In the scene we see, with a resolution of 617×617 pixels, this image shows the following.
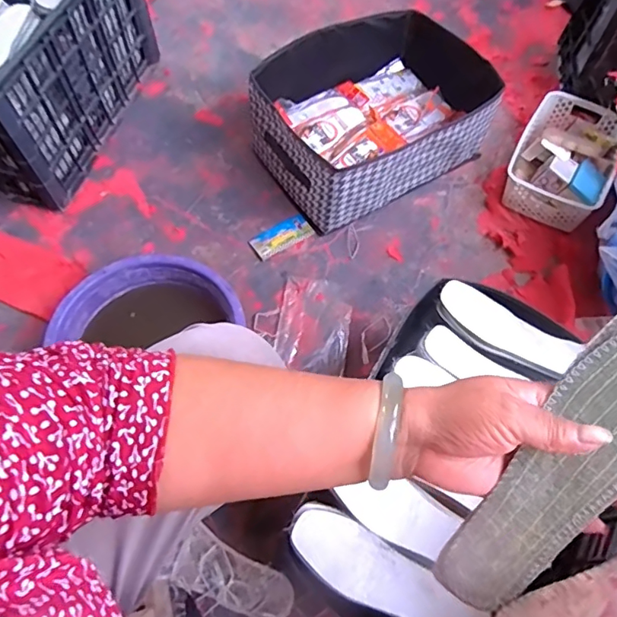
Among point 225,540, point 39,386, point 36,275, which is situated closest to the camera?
point 39,386

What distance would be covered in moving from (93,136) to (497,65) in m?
0.967

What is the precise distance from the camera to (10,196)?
109.3cm

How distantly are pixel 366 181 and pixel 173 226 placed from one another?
1.316 ft

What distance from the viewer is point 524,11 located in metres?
1.391

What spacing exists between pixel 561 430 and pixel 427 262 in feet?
2.408

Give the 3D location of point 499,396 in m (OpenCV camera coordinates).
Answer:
(0.113, 0.052, 0.293)

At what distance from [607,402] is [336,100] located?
3.169 ft

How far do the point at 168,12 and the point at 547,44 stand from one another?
0.982 meters

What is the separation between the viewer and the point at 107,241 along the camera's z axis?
3.355ft

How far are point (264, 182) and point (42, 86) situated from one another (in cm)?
42.0

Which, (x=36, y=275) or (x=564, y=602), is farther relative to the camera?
(x=36, y=275)

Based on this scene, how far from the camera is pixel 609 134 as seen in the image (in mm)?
1080

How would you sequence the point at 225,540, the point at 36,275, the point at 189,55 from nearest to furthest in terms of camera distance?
the point at 225,540 < the point at 36,275 < the point at 189,55

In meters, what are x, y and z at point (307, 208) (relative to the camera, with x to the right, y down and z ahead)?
(0.000, -0.195, 0.998)

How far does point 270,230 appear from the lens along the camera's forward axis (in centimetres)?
102.5

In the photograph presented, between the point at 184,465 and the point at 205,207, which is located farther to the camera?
the point at 205,207

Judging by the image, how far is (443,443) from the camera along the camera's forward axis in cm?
29.8

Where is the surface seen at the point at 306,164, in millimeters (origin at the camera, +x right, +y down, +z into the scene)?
(-1, -257, 923)

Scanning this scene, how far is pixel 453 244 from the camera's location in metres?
1.026

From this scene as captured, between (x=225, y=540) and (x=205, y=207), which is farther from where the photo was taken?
(x=205, y=207)

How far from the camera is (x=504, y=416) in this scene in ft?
0.926

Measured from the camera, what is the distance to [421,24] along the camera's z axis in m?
1.089
